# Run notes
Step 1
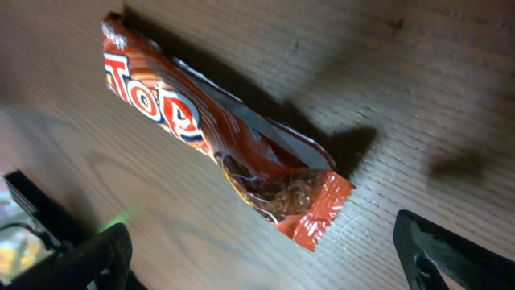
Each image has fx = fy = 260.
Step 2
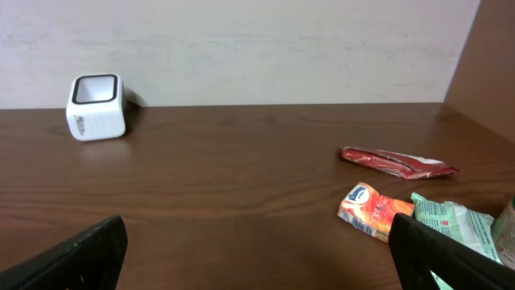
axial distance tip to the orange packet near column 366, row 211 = 17 centimeters
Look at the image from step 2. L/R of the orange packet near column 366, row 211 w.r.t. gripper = Right
